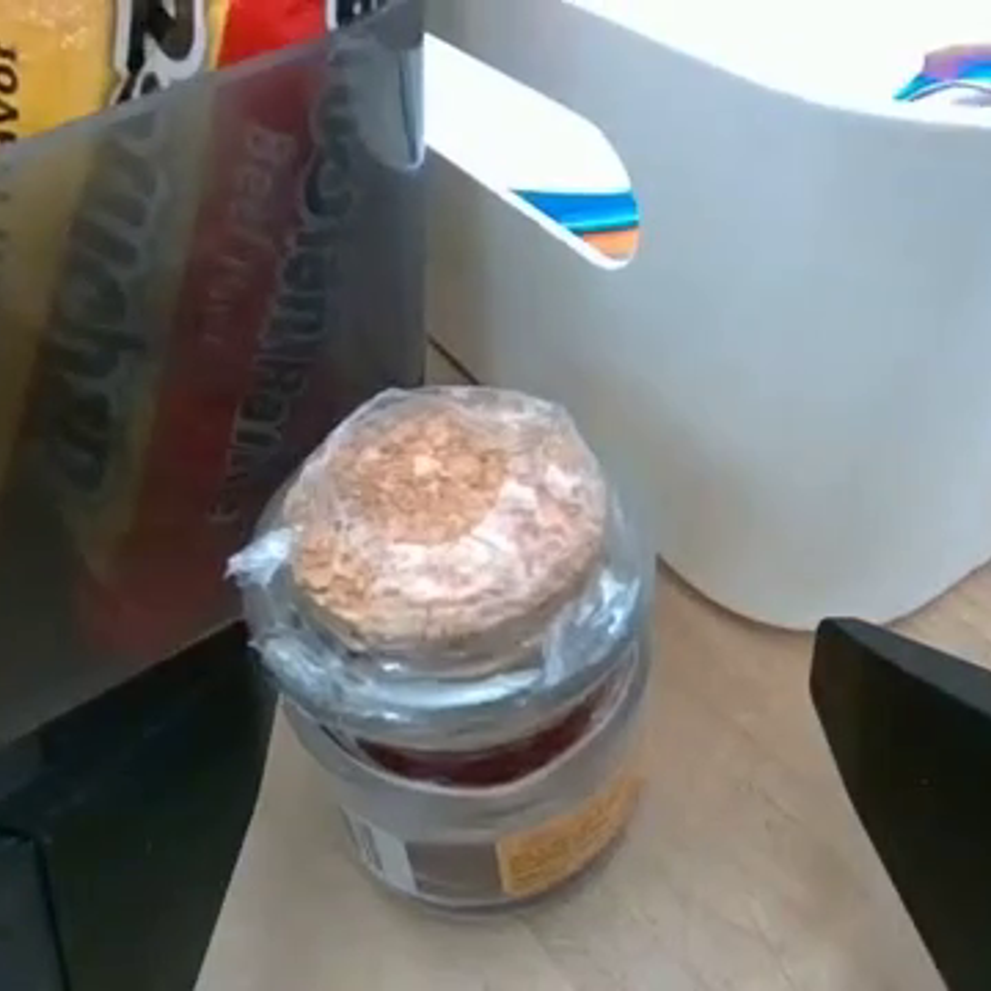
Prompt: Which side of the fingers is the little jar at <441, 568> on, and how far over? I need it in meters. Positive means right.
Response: -0.012

